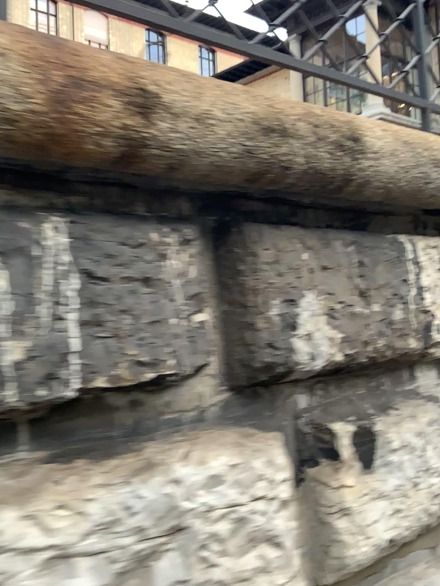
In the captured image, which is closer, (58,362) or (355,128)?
(58,362)

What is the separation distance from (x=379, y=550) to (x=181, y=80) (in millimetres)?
1102

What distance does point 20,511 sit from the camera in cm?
92

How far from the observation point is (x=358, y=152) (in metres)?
1.38

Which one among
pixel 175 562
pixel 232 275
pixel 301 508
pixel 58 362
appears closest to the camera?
pixel 58 362

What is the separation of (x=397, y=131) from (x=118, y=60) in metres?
0.78

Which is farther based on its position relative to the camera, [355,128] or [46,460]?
[355,128]

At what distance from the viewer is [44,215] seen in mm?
1011

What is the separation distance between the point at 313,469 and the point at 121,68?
0.93 metres

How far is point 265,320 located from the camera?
1309 mm

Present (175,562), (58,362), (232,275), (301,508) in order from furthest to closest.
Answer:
(301,508) > (232,275) > (175,562) > (58,362)

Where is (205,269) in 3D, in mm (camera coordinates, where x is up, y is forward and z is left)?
(45, 1211, 27)

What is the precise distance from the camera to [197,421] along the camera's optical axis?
1249 millimetres

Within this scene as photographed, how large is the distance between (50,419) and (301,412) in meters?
0.58

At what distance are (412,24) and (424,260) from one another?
0.79 meters

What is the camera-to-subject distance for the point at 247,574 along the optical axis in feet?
3.89

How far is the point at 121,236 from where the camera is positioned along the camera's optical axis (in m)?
1.09

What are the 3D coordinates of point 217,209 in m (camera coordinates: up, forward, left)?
(0.18, 1.35, 0.00)

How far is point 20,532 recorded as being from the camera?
3.01 feet

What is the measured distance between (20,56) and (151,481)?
689mm

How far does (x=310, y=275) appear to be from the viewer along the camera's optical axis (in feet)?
4.63

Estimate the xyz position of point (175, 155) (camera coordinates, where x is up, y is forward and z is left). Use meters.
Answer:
(0.23, 1.07, 0.08)

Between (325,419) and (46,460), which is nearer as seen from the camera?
(46,460)
